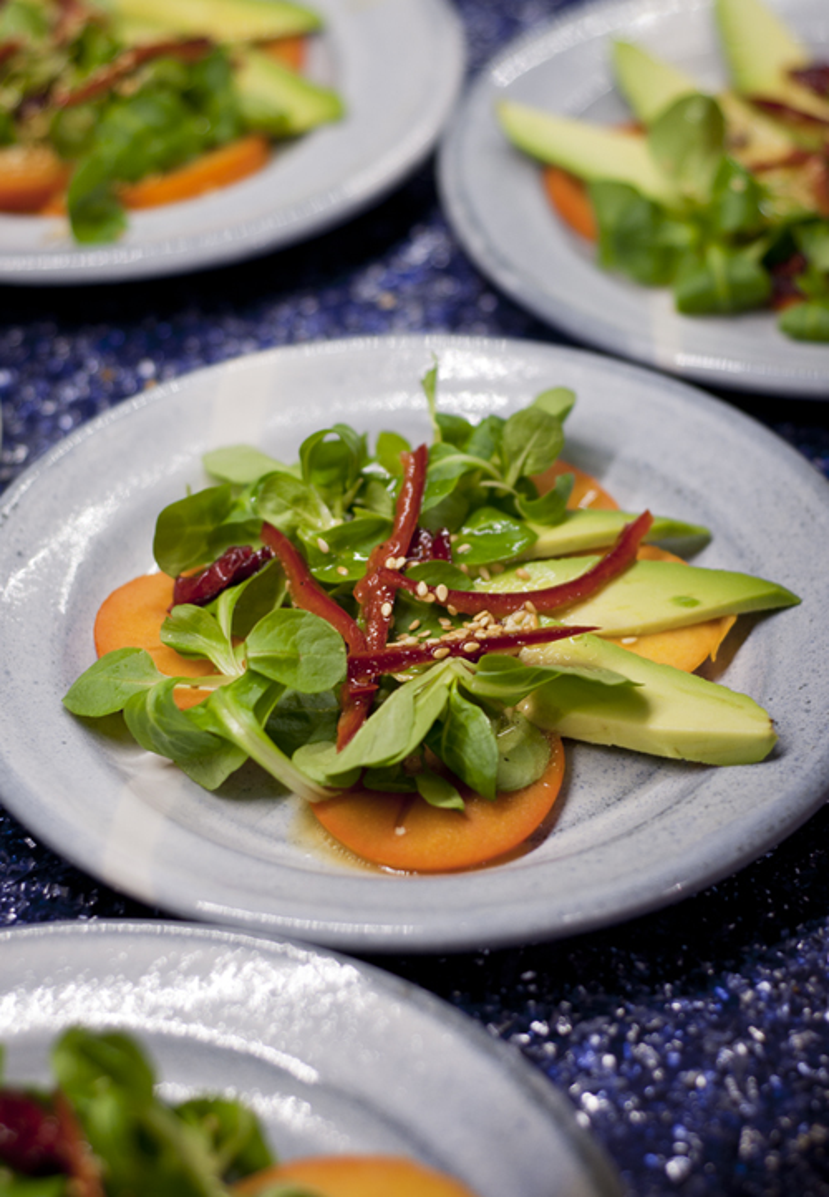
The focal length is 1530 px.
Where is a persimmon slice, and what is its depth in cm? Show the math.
Position in the image: (435, 826)
Edges: (329, 833), (551, 806)
Size in pixels = sqrt((551 - 329)**2 + (833 - 806)**2) = 224 px
Real size ~ 5.4 cm
Distance from the camera = focal length * real size / size in pixels = 1530 * 5.4 / 224 = 36.9 cm
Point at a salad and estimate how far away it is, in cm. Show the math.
Position in the image: (423, 632)
Edges: (95, 632), (791, 602)
Size in pixels = sqrt((791 - 95)**2 + (632 - 602)**2) = 697 px
Real size ~ 18.0 cm
Distance from the camera = focal length * real size / size in pixels = 1530 * 18.0 / 697 = 39.5 cm
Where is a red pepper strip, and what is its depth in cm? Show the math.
Position in the image: (383, 594)
Edges: (340, 750), (423, 445)
Size in pixels = sqrt((423 - 340)**2 + (750 - 445)**2) = 316 px
Real size ~ 8.3 cm
Distance from the camera = focal length * real size / size in pixels = 1530 * 8.3 / 316 = 40.2 cm
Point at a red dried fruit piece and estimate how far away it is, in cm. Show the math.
Position in the image: (219, 576)
Edges: (173, 600), (269, 549)
Size in pixels = sqrt((269 - 173)**2 + (600 - 549)**2) = 109 px
Real size ~ 2.9 cm
Distance from the camera = focal length * real size / size in pixels = 1530 * 2.9 / 109 = 40.7 cm
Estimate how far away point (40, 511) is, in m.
0.436
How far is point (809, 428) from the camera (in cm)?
50.9
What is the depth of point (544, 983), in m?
0.365
